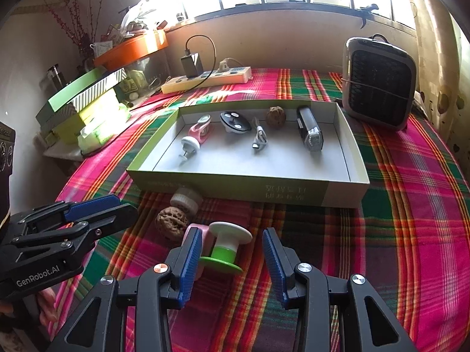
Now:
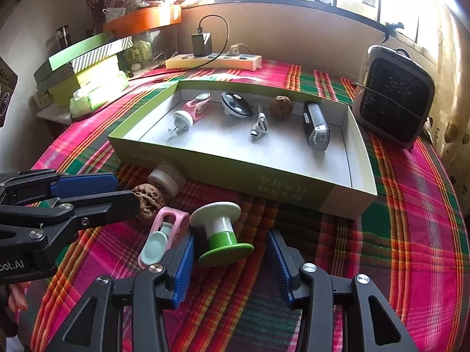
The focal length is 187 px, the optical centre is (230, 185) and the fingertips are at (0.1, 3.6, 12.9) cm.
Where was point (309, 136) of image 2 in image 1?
[305, 140]
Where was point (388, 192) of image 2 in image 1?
[386, 177]
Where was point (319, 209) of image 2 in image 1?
[321, 204]
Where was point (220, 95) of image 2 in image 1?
[219, 115]
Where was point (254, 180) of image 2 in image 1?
[261, 190]
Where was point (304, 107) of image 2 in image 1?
[296, 112]
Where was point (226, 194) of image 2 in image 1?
[240, 205]
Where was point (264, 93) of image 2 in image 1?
[258, 106]
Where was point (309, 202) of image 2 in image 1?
[311, 200]
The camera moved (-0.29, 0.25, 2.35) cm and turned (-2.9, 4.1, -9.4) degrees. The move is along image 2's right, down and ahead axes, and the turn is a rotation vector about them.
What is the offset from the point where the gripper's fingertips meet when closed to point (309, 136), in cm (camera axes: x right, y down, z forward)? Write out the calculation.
In image 1: (305, 140)
Lens distortion: too large to triangulate
Estimated depth ≈ 17.2 cm
Right of the camera ≈ 8.0 cm
Down from the camera ≈ -5.0 cm
From the fingertips = (right, down, depth) - fingertips = (8.0, -5.0, 17.2) - (0.1, 3.6, 12.9) = (7.9, -8.6, 4.3) cm
Between the fingers? no
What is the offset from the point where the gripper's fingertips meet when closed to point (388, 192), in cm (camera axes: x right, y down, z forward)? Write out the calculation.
In image 1: (386, 177)
Lens distortion: too large to triangulate
Estimated depth ≈ 14.2 cm
Right of the camera ≈ 16.4 cm
Down from the camera ≈ 0.7 cm
From the fingertips = (right, down, depth) - fingertips = (16.4, 0.7, 14.2) - (0.1, 3.6, 12.9) = (16.3, -2.9, 1.3) cm
Between the fingers? no
